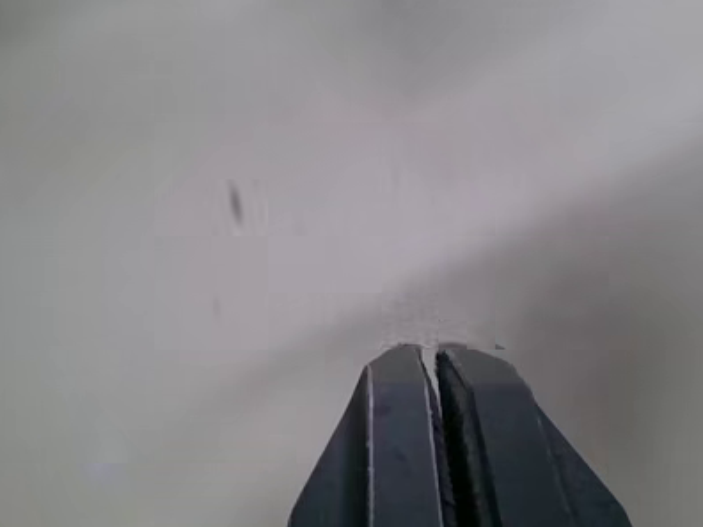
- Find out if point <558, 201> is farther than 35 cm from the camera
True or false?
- false
